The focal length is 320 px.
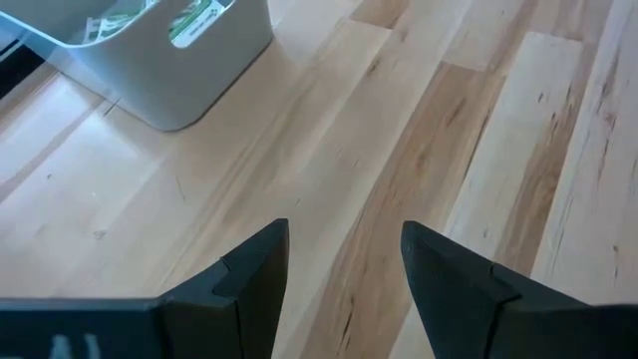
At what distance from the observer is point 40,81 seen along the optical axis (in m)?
0.282

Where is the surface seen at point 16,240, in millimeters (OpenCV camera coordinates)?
(-198, 38, 207)

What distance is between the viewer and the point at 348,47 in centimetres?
24.6

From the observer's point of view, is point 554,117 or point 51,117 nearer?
point 554,117

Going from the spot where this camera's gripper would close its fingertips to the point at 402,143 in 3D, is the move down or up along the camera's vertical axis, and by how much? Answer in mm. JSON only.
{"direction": "up", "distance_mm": 44}

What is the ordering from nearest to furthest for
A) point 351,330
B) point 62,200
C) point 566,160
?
point 351,330 → point 566,160 → point 62,200

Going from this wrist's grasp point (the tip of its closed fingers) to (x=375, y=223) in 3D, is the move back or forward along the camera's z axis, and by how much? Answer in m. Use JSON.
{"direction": "forward", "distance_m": 0.069}

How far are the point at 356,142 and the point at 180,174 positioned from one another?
11.7 centimetres

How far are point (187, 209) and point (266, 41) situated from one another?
0.144 m

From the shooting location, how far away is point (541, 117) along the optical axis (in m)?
0.194

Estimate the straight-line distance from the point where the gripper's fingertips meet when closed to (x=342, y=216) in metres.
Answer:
0.074

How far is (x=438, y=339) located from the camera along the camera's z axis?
81mm

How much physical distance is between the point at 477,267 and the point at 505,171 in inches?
5.22

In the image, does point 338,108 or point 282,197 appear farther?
point 338,108

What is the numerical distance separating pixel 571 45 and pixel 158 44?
26.2 cm

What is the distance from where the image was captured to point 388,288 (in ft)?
0.532

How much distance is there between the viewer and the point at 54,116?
0.258 meters

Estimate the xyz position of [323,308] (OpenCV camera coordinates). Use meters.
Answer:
(0.001, 0.063, 0.162)

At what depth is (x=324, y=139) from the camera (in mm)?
210

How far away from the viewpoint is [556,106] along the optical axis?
19.5 cm

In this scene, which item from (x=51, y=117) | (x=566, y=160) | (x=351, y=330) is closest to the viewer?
(x=351, y=330)

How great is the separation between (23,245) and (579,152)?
1.124ft

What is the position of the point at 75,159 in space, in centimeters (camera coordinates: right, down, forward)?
(-18.0, -1.7, 23.3)

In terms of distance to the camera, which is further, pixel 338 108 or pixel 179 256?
pixel 338 108

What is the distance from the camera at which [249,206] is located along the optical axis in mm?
195

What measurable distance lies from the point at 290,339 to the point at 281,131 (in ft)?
0.418

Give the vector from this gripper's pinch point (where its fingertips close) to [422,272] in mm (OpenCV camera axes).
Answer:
(17, 6, -22)
